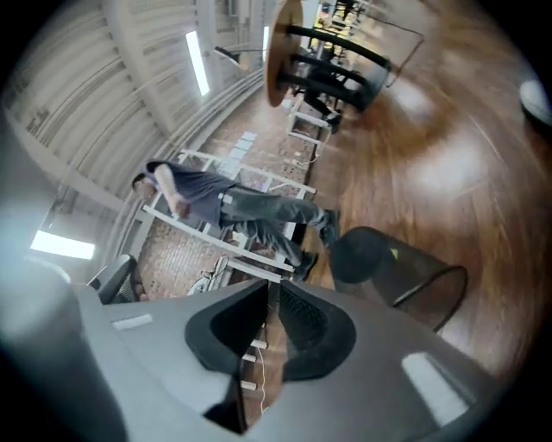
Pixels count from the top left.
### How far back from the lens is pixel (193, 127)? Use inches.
78.1 inches.

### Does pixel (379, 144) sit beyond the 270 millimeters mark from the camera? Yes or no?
Yes.

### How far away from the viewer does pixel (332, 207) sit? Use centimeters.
85.8 centimeters.

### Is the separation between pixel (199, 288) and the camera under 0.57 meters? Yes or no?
No.

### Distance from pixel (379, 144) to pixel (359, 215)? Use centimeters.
36.1 centimeters.

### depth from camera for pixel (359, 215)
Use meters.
0.527 meters.

